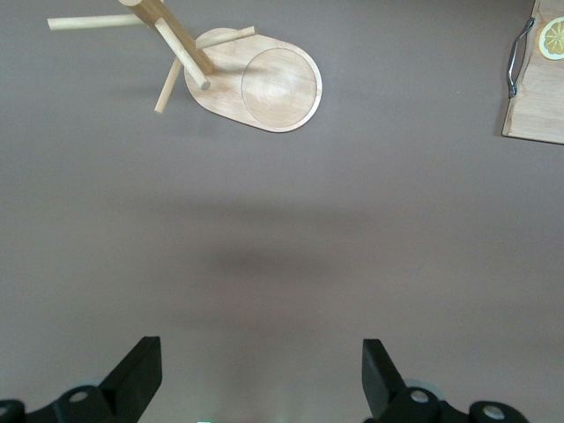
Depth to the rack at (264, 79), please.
Approximately 54 cm.
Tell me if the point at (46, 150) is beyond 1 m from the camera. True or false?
False.
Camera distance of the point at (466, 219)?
Approximately 60 cm.
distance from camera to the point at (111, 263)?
Approximately 60 cm.
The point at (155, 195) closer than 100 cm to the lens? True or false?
True.
